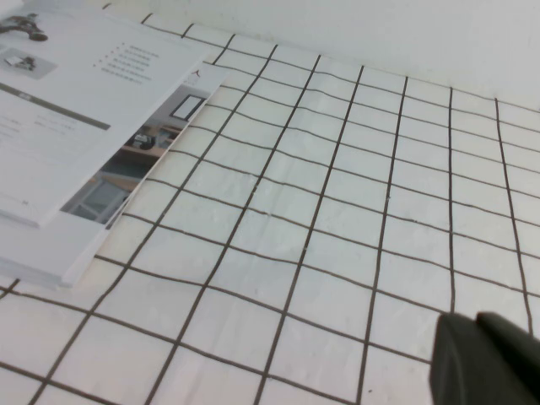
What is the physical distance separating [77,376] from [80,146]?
174mm

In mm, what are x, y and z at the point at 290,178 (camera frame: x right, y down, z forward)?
(17, -27, 393)

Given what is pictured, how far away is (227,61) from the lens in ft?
1.71

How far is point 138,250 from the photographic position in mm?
313

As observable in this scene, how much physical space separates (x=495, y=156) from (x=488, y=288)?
17.6cm

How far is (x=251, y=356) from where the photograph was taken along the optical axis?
27.1 cm

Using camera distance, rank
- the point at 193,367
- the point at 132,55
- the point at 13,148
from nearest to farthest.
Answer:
the point at 193,367
the point at 13,148
the point at 132,55

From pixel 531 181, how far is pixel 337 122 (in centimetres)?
17.5

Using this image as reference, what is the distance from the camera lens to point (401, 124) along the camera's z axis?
1.591ft

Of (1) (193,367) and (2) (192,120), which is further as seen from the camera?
(2) (192,120)

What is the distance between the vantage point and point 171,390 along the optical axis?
0.25m

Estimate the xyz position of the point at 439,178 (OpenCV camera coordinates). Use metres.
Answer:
(0.142, -0.029, 0.428)

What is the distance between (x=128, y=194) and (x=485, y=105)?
39.4cm

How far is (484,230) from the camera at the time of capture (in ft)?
1.27

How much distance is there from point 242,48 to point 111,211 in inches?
11.45

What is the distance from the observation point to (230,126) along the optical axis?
434 millimetres

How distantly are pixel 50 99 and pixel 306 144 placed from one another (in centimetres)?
20.4

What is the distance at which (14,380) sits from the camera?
241mm

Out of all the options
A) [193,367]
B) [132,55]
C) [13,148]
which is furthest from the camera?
[132,55]

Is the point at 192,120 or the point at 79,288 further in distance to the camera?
the point at 192,120

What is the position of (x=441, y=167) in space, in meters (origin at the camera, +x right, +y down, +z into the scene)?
(0.148, -0.040, 0.441)

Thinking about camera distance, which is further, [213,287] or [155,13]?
[155,13]

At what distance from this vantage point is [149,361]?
0.26 m
